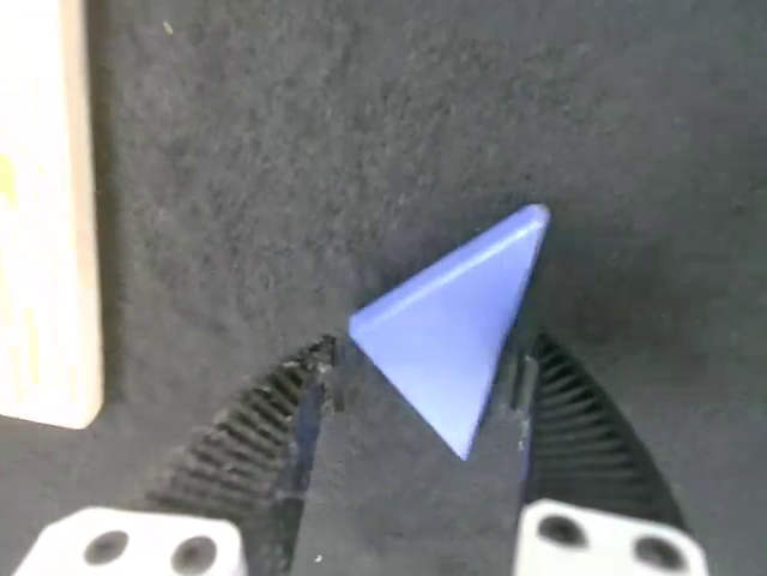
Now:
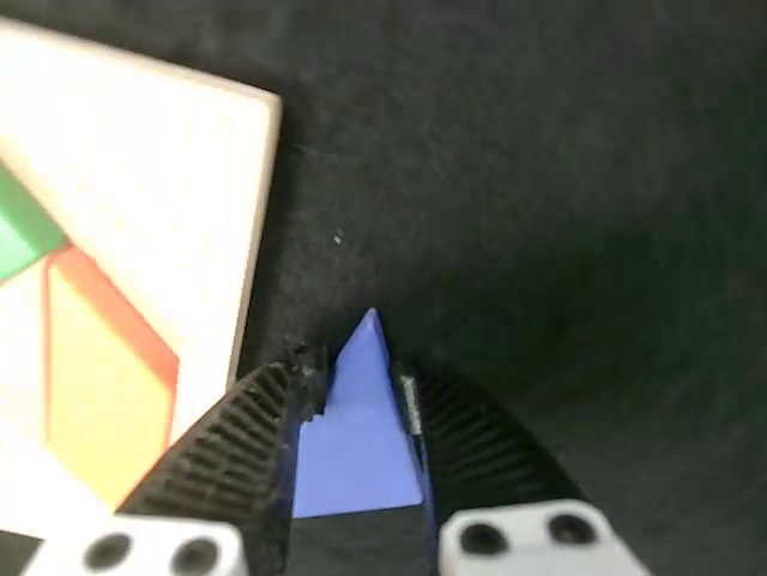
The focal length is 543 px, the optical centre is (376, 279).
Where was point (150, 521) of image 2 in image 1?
on the gripper
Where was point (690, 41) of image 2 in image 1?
out of view
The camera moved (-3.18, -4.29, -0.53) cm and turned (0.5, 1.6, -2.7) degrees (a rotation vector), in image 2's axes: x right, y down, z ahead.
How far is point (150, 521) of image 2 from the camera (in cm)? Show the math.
Match in image 1: it moves with the camera, so can't triangulate
Depth by eye ≈ 7.9 cm
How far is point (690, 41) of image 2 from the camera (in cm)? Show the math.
Match in image 1: out of view, so can't triangulate
Depth by eye ≈ 8.7 cm
